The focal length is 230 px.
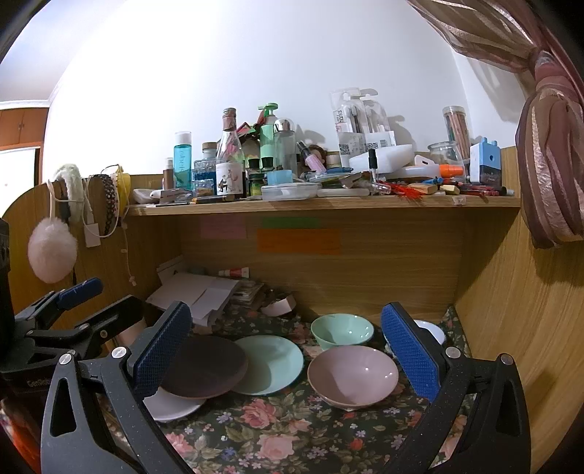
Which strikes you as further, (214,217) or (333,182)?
(214,217)

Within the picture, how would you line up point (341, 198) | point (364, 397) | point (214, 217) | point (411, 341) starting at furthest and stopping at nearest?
point (214, 217) > point (364, 397) > point (341, 198) > point (411, 341)

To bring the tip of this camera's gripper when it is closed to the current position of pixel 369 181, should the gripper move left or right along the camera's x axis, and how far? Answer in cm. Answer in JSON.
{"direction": "right", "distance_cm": 11.2}

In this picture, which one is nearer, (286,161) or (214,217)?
(286,161)

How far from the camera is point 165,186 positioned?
1.363ft

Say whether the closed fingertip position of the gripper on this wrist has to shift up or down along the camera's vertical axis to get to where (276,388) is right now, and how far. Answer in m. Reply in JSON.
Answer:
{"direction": "down", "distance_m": 0.232}

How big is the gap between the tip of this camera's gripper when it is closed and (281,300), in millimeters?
404

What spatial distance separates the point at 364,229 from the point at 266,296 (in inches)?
11.61

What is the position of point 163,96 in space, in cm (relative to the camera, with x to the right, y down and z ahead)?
(-42.5, -50.2, 57.2)

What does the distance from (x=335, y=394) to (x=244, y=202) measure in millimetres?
363

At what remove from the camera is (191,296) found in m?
0.48

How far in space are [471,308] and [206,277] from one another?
639 mm

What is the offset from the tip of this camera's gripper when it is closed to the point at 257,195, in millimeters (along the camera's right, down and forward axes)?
(-50, -114, 241)

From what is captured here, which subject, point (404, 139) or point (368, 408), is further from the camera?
point (404, 139)

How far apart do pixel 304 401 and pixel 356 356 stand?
136 millimetres

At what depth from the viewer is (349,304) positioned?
547mm

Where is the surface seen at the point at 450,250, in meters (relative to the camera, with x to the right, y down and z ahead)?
(0.396, 0.022, 0.439)

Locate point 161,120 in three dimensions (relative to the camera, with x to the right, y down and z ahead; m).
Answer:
(-0.418, -0.409, 0.592)

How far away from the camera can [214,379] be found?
1.221ft

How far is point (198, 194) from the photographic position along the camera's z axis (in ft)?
1.23

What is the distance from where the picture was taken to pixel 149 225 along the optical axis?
20.21 inches

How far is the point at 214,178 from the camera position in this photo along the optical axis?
379 mm

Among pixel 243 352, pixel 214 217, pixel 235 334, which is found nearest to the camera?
pixel 243 352

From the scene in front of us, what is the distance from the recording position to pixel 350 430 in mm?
246

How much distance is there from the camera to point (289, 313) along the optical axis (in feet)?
1.79

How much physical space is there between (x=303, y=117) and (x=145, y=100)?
0.62 metres

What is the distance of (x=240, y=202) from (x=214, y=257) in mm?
348
